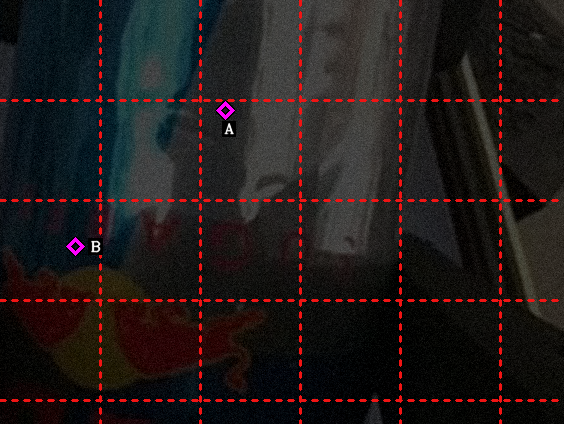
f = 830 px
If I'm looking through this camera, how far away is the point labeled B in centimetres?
8.3cm
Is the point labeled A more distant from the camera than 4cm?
Yes
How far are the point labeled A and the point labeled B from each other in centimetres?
2.1cm
